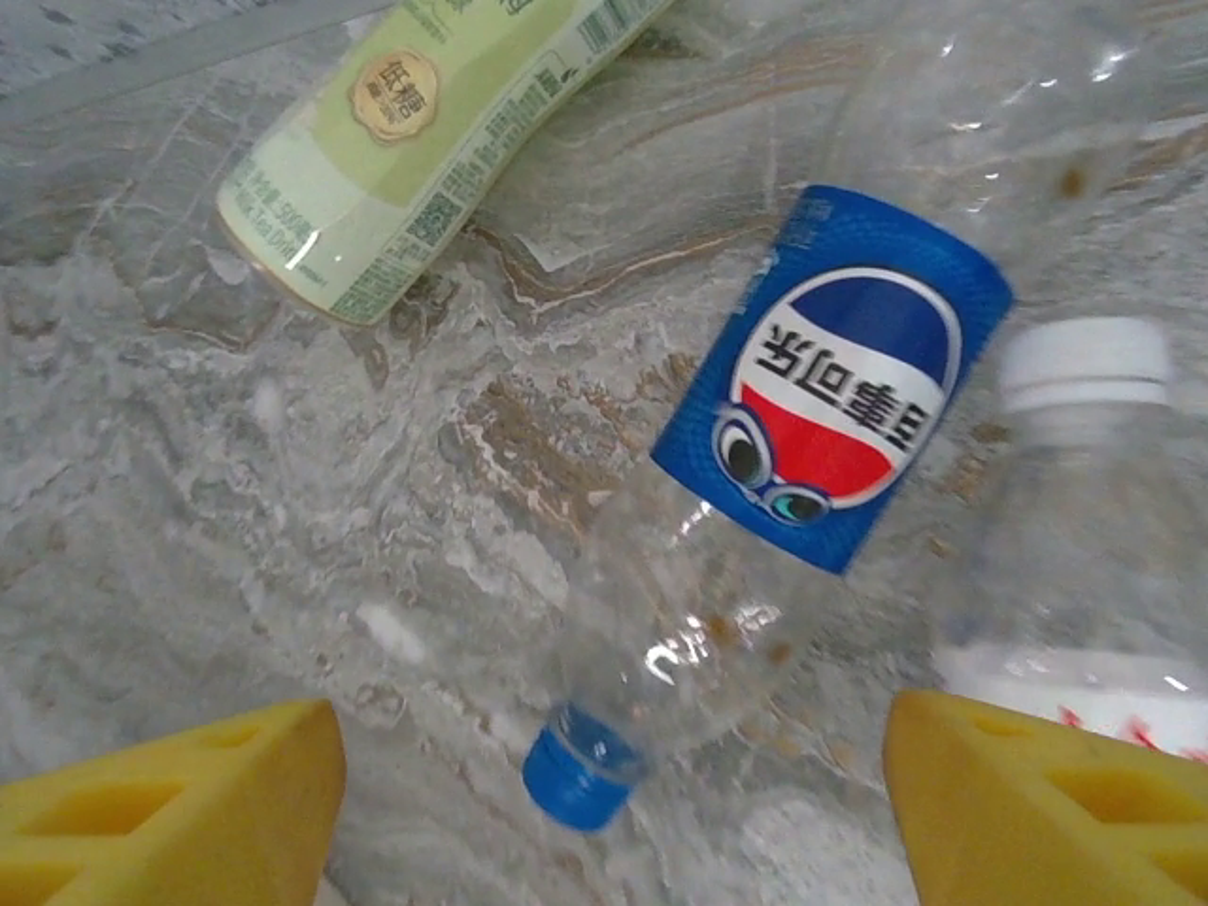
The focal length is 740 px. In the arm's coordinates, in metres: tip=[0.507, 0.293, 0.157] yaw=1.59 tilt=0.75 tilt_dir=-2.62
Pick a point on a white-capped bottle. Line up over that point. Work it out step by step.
White-capped bottle: pixel (1086, 548)
Spot straight below the gripper: (769, 668)
Offset right in the picture ≈ 0.065 m
Offset up in the picture ≈ 0.024 m
Picture right, in the arm's axes = (cos(yaw), sin(yaw)) = (cos(1.59), sin(1.59)) = (-0.019, 1.000)
Picture up, in the arm's axes = (-sin(yaw), cos(yaw)) = (-1.000, -0.019)
Move = offset right * picture right + offset up * picture up = 0.065 * (-0.019, 1.000) + 0.024 * (-1.000, -0.019) = (-0.025, 0.065) m
Target = tip + move = (0.507, 0.293) + (-0.025, 0.065) = (0.482, 0.358) m
Length of the move = sqrt((-0.025)^2 + 0.065^2) = 0.070 m
Lined up before moving (within 0.02 m)? 0.070 >= 0.02, so no
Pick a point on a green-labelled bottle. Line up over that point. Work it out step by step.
Green-labelled bottle: pixel (406, 133)
Spot straight below the gripper: (769, 668)
Offset right in the picture ≈ -0.093 m
Offset up in the picture ≈ 0.154 m
Picture right, in the arm's axes = (cos(yaw), sin(yaw)) = (cos(1.59), sin(1.59)) = (-0.019, 1.000)
Picture up, in the arm's axes = (-sin(yaw), cos(yaw)) = (-1.000, -0.019)
Move = offset right * picture right + offset up * picture up = -0.093 * (-0.019, 1.000) + 0.154 * (-1.000, -0.019) = (-0.152, -0.096) m
Target = tip + move = (0.507, 0.293) + (-0.152, -0.096) = (0.355, 0.197) m
Length of the move = sqrt((-0.152)^2 + (-0.096)^2) = 0.180 m
Lined up before moving (within 0.02 m)? 0.180 >= 0.02, so no
